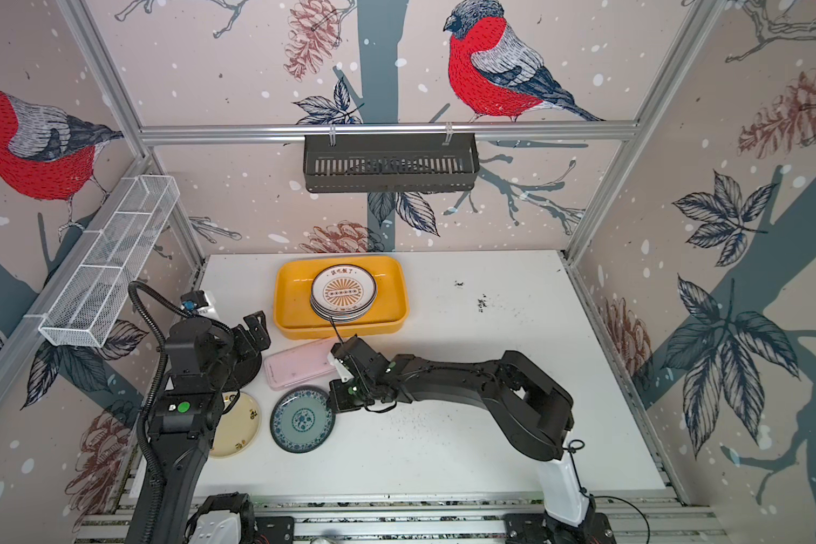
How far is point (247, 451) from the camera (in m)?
0.843
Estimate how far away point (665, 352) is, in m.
0.872
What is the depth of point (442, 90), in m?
0.899
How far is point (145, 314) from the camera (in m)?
0.520
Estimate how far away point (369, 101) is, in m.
0.924
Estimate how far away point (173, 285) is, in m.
1.166
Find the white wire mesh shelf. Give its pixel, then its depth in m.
(86, 310), 0.714 m
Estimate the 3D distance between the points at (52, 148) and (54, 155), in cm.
1.3
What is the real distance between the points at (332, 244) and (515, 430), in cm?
85.8
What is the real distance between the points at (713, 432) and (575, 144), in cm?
69.8
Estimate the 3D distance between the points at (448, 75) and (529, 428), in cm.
75.9
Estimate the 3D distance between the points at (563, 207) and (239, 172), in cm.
92.2
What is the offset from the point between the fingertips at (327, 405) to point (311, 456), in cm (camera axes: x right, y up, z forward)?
-2.8, -9.1, -6.0
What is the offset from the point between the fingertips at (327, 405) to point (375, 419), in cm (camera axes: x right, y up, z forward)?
11.0, -2.9, -0.6
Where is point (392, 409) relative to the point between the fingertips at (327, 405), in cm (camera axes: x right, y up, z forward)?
14.2, 2.4, -11.2
